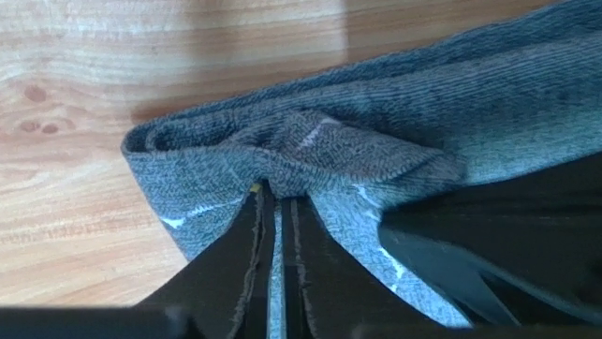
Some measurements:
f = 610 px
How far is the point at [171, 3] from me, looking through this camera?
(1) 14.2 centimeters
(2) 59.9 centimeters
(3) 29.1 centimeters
1
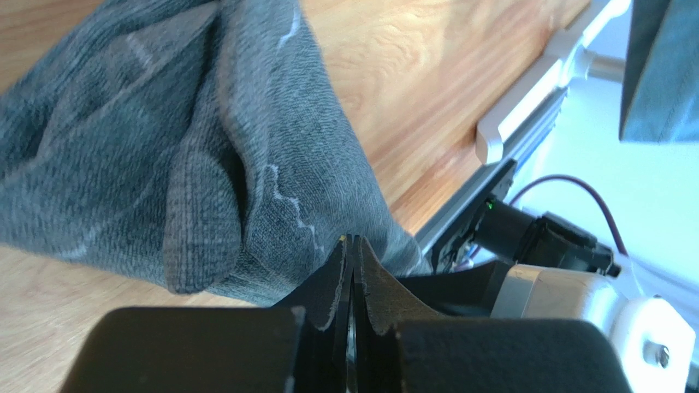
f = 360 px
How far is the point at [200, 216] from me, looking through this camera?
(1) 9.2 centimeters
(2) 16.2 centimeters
1
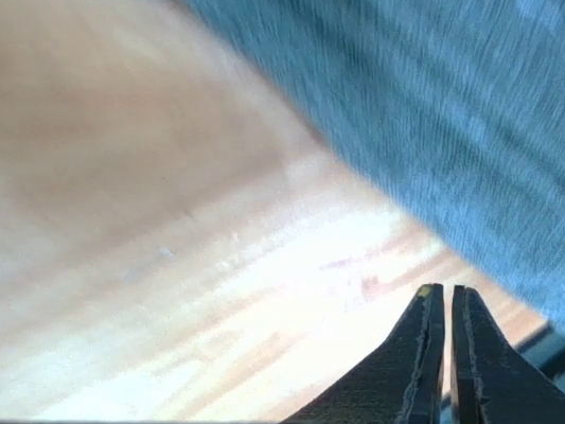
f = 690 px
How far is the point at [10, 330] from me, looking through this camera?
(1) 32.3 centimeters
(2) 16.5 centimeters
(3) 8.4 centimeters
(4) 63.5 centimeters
2
